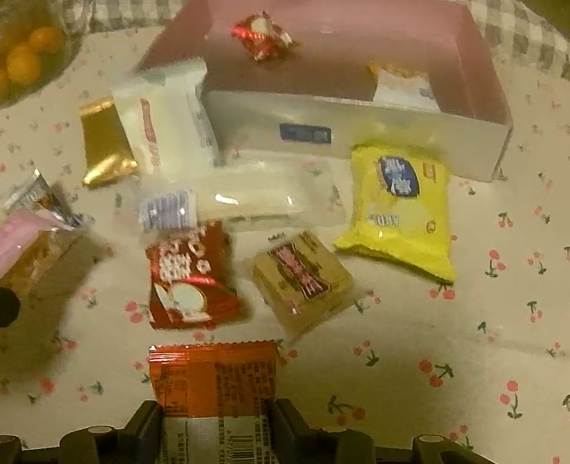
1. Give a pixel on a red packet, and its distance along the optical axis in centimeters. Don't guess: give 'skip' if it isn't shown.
(190, 279), 20 cm
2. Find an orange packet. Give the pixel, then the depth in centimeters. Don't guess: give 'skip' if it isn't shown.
(214, 378), 14 cm
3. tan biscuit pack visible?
yep
